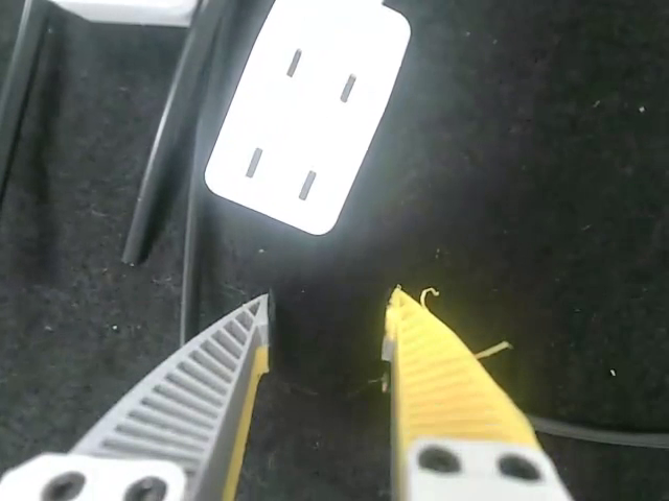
Input: From this vantage point, how far off is the point at column 594, row 212? Use a full sentence.
Output: The distance between the camera and the point at column 594, row 212 comes out to 12.7 centimetres.
Input: Tell me how far into the scene the point at column 78, row 33 sits, measured from the camera. Use a full sentence.
Output: Seen from the camera, the point at column 78, row 33 lies at a depth of 11.4 centimetres.
Input: If you stretched a string from the white outlet block located at column 302, row 116 straight to the point at column 473, row 23, how long would it be? Use a full sentence.
Output: The Euclidean distance from the white outlet block located at column 302, row 116 to the point at column 473, row 23 measures 5.4 centimetres.
Input: What's the z-distance of the white outlet block located at column 302, row 116 from the camera? Use a full sentence.
Output: The depth at the white outlet block located at column 302, row 116 is 9.7 centimetres.
